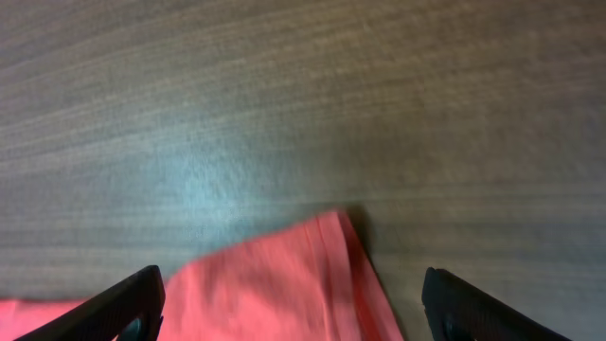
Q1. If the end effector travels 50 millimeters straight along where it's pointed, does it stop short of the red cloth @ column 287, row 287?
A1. no

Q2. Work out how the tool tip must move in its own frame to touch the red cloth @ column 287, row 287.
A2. left by 6 millimeters, then down by 38 millimeters, then forward by 35 millimeters

